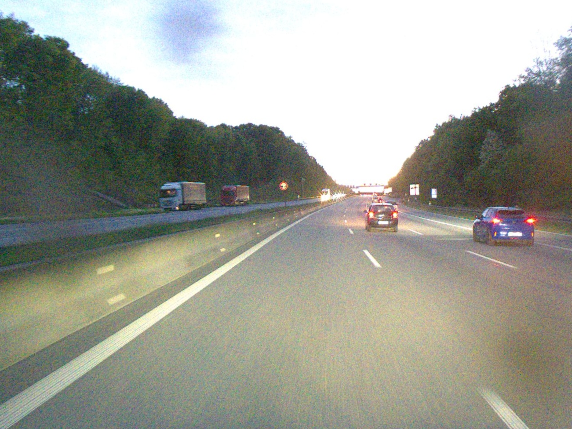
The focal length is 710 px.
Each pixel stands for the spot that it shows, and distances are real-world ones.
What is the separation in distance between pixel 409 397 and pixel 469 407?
48 centimetres

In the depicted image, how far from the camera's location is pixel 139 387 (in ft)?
19.7

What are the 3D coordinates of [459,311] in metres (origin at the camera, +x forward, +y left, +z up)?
(10.16, -2.52, -1.34)

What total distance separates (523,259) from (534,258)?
419 mm

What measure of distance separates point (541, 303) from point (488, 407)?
6196 millimetres

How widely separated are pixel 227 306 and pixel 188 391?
480 cm

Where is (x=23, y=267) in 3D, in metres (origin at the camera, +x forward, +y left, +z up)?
(7.48, 2.67, -0.51)

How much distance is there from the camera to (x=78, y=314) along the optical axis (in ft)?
28.4

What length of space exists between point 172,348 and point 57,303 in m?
1.59

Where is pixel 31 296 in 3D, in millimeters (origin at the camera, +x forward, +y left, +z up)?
(7561, 2614, -810)

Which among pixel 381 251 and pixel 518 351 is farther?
pixel 381 251

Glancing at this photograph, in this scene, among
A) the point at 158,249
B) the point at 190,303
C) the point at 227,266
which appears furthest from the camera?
the point at 227,266

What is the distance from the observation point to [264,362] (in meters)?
6.95

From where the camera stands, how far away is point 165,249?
45.7 feet

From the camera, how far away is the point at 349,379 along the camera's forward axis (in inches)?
247

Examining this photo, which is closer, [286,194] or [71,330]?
[71,330]

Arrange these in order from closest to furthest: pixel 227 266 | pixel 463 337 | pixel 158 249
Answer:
1. pixel 463 337
2. pixel 158 249
3. pixel 227 266

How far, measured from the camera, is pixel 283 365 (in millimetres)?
6822

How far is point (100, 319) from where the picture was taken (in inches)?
363

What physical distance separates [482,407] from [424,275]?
32.4ft

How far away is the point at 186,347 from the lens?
768cm

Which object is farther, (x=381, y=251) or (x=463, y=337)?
(x=381, y=251)

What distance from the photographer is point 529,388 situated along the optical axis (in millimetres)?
5922
